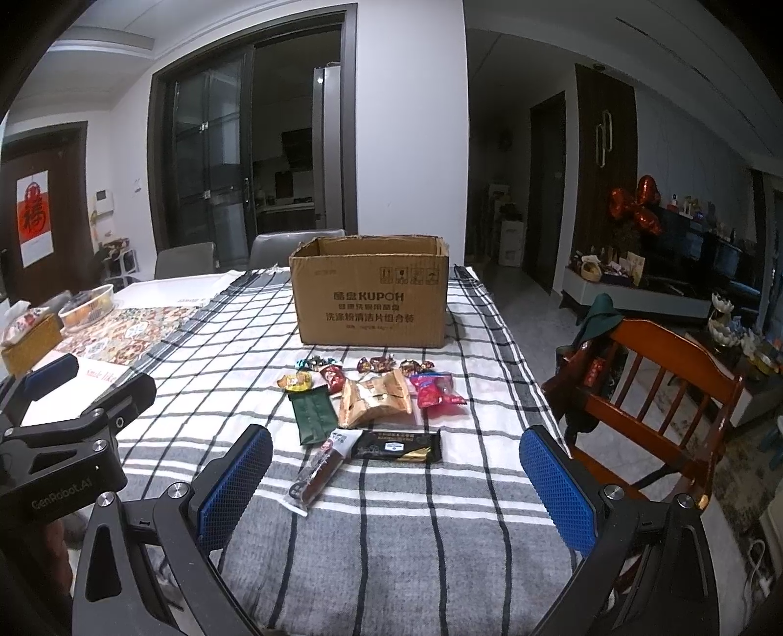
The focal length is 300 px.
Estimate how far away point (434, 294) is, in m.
0.430
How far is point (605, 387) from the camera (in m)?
0.518
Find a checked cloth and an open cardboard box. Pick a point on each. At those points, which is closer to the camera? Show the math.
Checked cloth: pixel (441, 529), depth: about 21.8 cm
Open cardboard box: pixel (370, 304), depth: about 44.4 cm
Comparison: 21.8 < 44.4
Closer: checked cloth
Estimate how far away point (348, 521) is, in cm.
22.6
